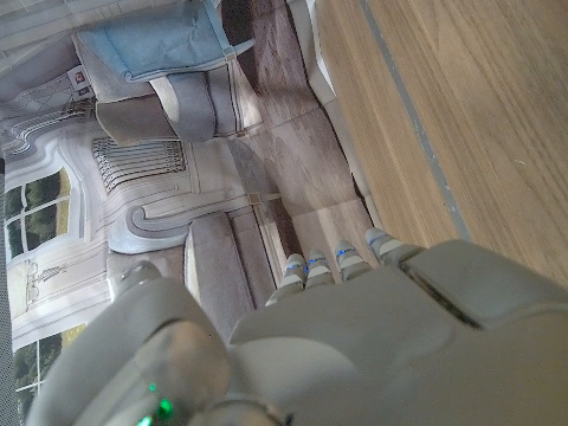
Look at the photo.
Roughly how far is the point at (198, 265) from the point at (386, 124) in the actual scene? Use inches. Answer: 15.1 in.
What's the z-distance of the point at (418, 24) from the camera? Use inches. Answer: 10.8 in.
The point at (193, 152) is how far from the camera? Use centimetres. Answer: 59.3 cm.
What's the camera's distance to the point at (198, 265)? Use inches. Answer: 18.7 in.
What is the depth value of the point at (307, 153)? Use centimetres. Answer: 60.3 cm.
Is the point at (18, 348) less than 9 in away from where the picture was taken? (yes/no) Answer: No.
